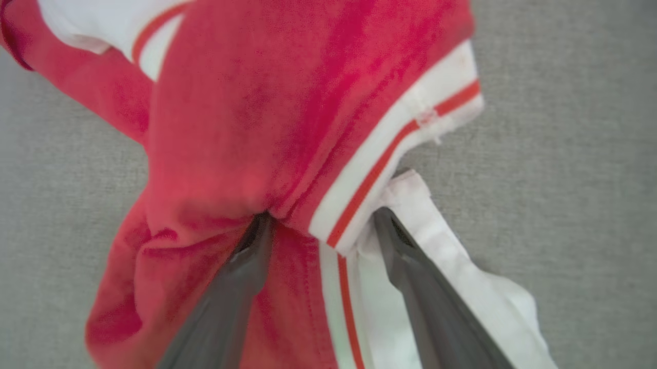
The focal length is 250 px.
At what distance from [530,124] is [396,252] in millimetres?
85

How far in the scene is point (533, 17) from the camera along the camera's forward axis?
0.373 ft

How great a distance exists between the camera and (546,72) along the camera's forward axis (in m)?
0.110

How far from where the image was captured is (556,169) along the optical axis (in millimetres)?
104

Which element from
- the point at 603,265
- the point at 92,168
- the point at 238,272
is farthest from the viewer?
the point at 92,168

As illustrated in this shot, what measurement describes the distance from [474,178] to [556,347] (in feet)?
0.256

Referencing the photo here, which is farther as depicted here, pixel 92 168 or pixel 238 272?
pixel 92 168

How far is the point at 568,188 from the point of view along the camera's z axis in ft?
0.338

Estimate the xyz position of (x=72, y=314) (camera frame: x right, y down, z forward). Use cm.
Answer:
(-13.7, 7.4, 13.0)

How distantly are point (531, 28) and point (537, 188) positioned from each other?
75mm

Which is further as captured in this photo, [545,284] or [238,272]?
[545,284]

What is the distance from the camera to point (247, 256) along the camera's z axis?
3.19 inches

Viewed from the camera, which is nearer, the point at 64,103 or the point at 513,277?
the point at 513,277

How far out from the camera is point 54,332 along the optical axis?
131mm

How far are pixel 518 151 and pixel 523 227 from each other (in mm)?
32

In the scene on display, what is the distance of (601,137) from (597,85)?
24mm

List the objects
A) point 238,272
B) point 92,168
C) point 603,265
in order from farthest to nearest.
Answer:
point 92,168 > point 603,265 > point 238,272

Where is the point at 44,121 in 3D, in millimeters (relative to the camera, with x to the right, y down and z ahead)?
(-170, -35, 145)

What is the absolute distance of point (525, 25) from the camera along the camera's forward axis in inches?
4.47

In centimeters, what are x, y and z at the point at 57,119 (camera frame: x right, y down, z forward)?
(-15.9, -3.5, 14.3)

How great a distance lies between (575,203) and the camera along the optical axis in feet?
0.335

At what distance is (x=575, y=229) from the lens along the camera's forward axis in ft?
0.332
